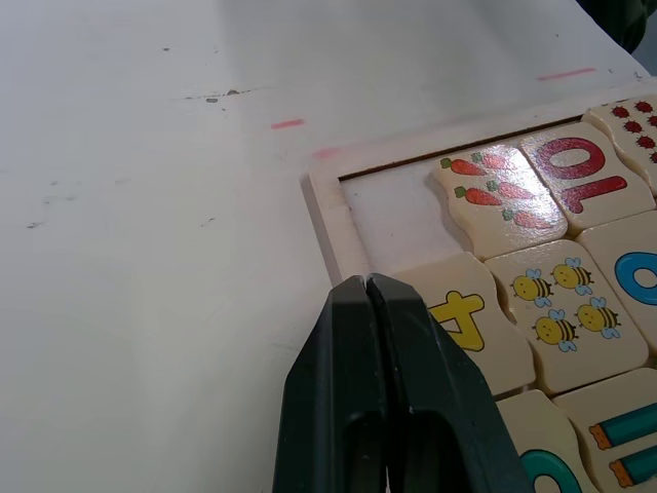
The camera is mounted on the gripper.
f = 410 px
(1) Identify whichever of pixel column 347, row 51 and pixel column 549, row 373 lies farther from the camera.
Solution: Pixel column 347, row 51.
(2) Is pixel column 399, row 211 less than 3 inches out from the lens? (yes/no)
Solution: No.
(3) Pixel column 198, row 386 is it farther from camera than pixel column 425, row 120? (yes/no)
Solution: No.
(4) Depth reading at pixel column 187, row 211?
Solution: Around 5.2 inches.
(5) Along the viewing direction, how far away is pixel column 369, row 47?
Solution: Around 6.5 inches.
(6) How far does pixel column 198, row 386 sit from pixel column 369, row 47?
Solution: Around 5.6 inches.
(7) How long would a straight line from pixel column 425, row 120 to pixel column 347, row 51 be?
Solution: Around 1.9 inches.
